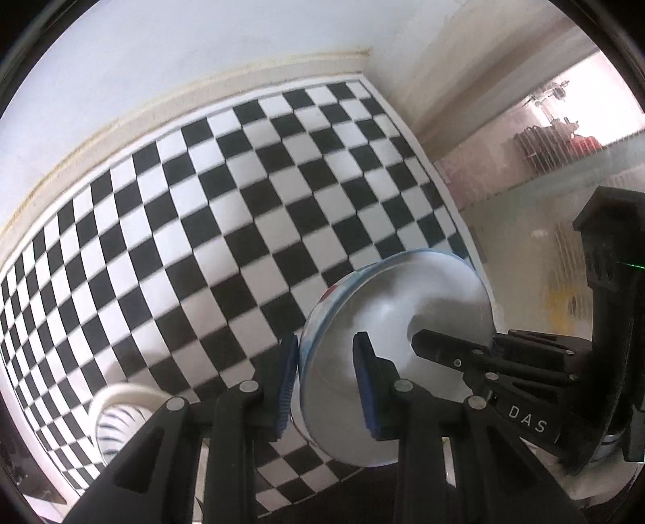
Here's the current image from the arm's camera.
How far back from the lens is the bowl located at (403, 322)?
0.153m

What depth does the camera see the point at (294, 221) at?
0.272m

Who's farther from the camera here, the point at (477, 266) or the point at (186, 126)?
the point at (477, 266)

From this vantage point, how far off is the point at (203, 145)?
0.252m

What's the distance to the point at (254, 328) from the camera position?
0.248m

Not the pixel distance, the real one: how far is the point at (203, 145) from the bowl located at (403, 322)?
0.295m

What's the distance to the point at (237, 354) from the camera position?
0.240m

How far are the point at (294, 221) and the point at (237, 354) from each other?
0.158m

